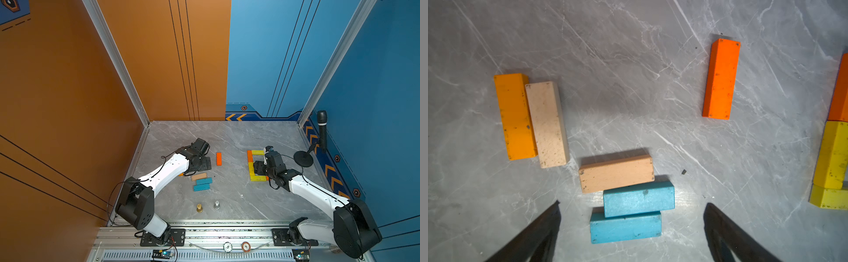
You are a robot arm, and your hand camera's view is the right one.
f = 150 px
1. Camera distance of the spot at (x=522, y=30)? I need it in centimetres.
16.5 centimetres.
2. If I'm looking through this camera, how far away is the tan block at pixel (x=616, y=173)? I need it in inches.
7.0 inches.
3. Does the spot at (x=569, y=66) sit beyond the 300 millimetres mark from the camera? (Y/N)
N.
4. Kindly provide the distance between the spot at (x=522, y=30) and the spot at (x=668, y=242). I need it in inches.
12.3 inches.
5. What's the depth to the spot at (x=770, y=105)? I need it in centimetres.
20.5 centimetres.
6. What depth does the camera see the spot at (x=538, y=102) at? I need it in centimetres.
16.0 centimetres.
